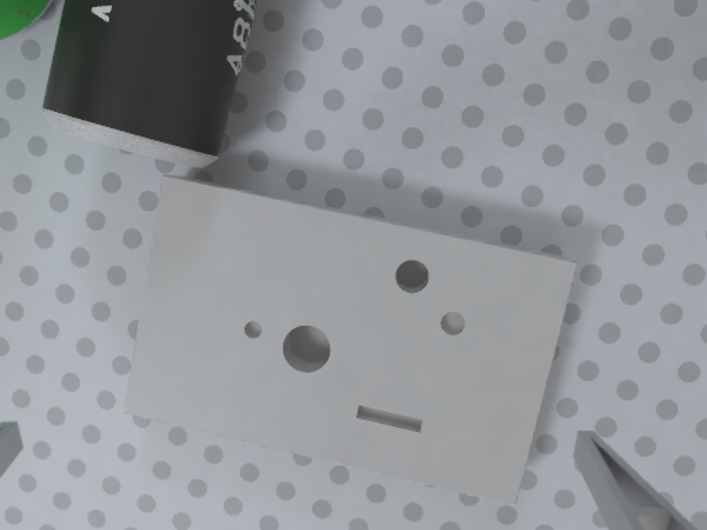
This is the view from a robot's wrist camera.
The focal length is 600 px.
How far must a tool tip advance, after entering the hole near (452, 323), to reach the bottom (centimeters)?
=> 0.3
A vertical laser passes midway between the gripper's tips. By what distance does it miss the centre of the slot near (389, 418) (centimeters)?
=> 3.1
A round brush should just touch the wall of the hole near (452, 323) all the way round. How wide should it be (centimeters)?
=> 0.8
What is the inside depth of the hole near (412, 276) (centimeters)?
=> 1.1
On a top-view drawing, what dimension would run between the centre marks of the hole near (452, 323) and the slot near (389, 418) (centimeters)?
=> 3.9
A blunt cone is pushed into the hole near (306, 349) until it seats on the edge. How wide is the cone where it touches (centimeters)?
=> 1.6
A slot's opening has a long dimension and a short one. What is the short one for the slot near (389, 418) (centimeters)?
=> 0.4
